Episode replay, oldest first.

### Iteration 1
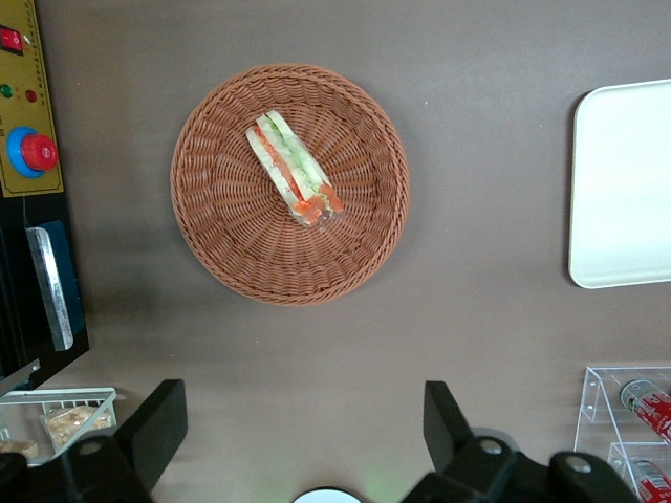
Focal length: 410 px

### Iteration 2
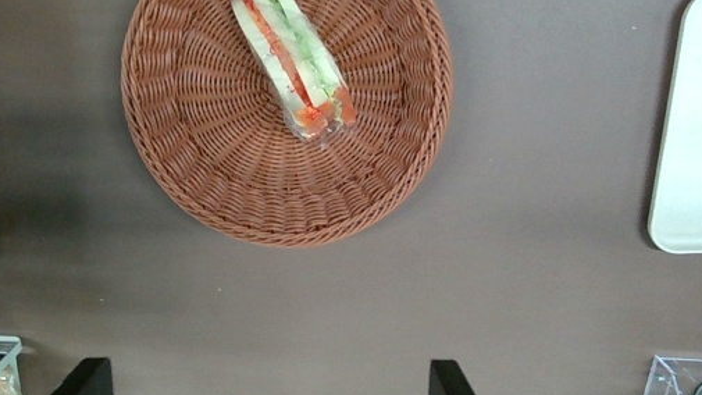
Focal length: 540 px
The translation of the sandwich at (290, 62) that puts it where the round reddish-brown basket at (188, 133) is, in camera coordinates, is 11 cm left, 4 cm down and 10 cm forward.
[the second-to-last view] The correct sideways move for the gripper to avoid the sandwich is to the right.
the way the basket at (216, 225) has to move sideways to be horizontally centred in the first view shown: right.
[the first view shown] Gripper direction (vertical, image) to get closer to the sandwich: up.
